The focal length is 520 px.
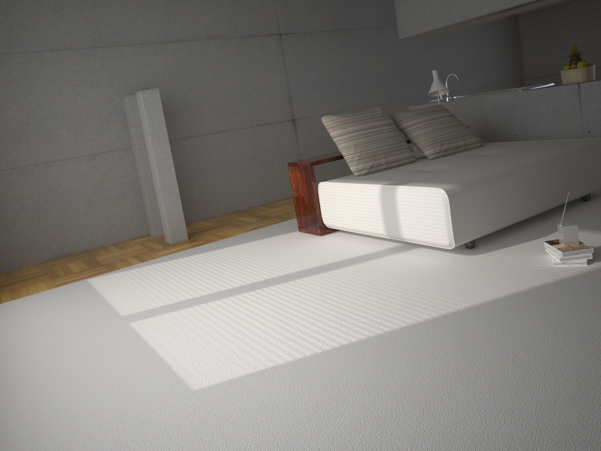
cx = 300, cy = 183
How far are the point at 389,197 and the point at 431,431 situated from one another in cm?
232

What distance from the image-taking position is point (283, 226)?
18.5 ft

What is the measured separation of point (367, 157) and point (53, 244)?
3715 mm

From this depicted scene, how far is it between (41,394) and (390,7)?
7.53m

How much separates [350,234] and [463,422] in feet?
9.84

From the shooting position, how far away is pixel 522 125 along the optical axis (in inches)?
238

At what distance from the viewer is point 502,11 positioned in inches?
240

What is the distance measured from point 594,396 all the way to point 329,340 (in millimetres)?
1233

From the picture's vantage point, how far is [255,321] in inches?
123

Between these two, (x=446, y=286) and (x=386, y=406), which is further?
(x=446, y=286)

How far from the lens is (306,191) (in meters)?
5.00

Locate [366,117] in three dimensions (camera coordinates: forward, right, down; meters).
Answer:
(5.07, 0.65, -0.65)

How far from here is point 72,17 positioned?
5.93 m

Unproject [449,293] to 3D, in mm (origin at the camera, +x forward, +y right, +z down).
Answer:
(3069, 880, 650)

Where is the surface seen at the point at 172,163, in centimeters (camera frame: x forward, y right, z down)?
(563, -138, -22)

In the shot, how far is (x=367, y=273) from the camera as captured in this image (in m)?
3.67

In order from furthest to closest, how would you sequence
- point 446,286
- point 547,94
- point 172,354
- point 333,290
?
1. point 547,94
2. point 333,290
3. point 446,286
4. point 172,354

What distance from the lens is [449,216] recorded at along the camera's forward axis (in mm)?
3576

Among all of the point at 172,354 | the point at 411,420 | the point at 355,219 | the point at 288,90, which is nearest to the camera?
the point at 411,420

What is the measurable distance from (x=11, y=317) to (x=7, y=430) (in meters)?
1.88

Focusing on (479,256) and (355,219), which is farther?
(355,219)

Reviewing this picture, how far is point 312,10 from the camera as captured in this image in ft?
25.1

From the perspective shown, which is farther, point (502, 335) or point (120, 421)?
point (502, 335)
